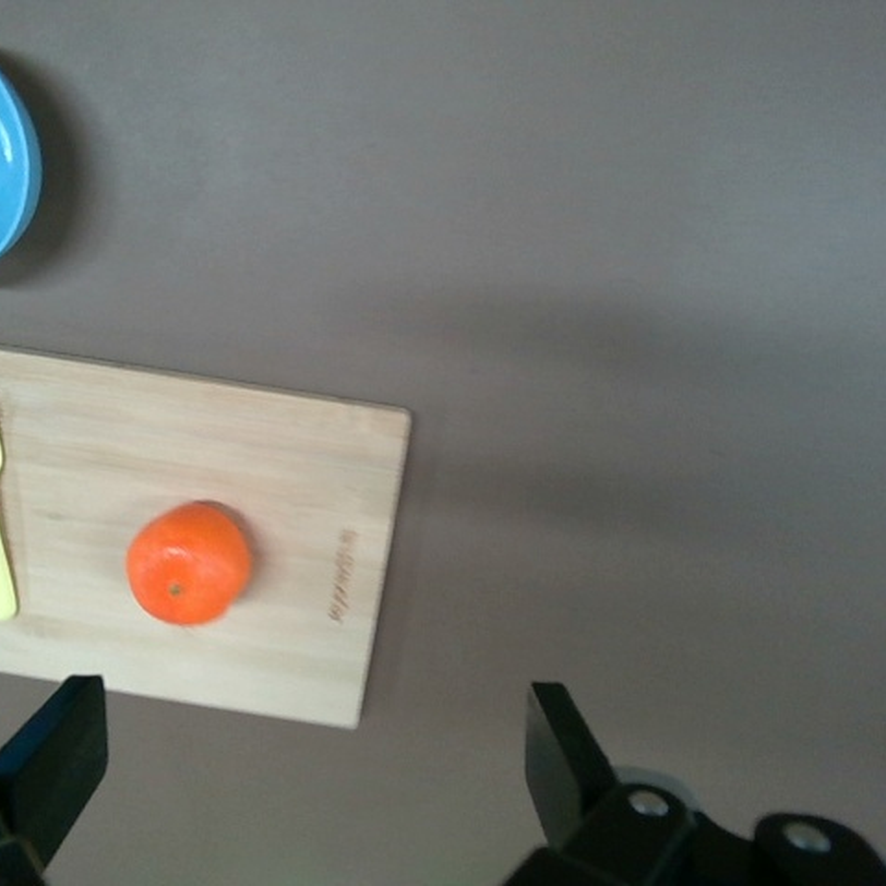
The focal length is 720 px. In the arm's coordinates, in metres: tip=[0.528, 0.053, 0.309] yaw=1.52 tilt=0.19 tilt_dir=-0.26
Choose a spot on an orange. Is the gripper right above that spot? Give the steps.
Orange: at (191, 562)
Where the gripper would land: (363, 424)
Offset right in the picture ≈ -0.102 m
Offset up in the picture ≈ -0.071 m
Picture right, in the arm's axes = (cos(yaw), sin(yaw)) = (cos(1.52), sin(1.52)) = (0.051, 0.999)
Picture up, in the arm's axes = (-sin(yaw), cos(yaw)) = (-0.999, 0.051)
Move = offset right × picture right + offset up × picture up = -0.102 × (0.051, 0.999) + (-0.071) × (-0.999, 0.051) = (0.066, -0.106) m
Goal = tip + move = (0.528, 0.053) + (0.066, -0.106) = (0.594, -0.053) m
Distance to move = √(0.066² + (-0.106)²) = 0.125 m
Lined up (within 0.02 m)? 0.125 ≥ 0.02, so no
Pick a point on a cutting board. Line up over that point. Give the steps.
Cutting board: at (107, 443)
Where the gripper would land: (363, 424)
Offset right in the picture ≈ -0.165 m
Offset up in the picture ≈ -0.011 m
Picture right, in the arm's axes = (cos(yaw), sin(yaw)) = (cos(1.52), sin(1.52)) = (0.051, 0.999)
Picture up, in the arm's axes = (-sin(yaw), cos(yaw)) = (-0.999, 0.051)
Move = offset right × picture right + offset up × picture up = -0.165 × (0.051, 0.999) + (-0.011) × (-0.999, 0.051) = (0.003, -0.165) m
Goal = tip + move = (0.528, 0.053) + (0.003, -0.165) = (0.531, -0.112) m
Distance to move = √(0.003² + (-0.165)²) = 0.165 m
Already lined up (within 0.02 m)? 0.165 ≥ 0.02, so no
